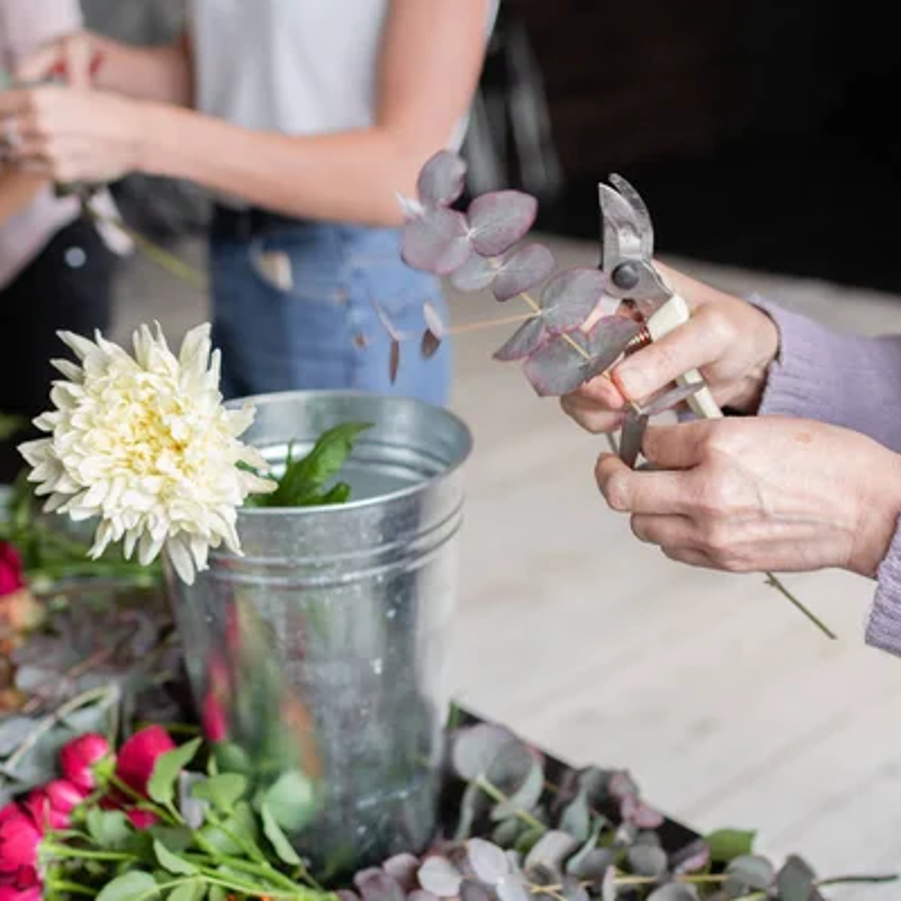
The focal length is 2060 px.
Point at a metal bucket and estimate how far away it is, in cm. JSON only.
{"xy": [336, 631], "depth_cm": 99.0}
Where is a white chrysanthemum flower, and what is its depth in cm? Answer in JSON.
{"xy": [147, 449], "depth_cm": 91.0}
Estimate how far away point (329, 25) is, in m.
1.448
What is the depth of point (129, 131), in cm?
136.4
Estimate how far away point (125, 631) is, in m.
1.220
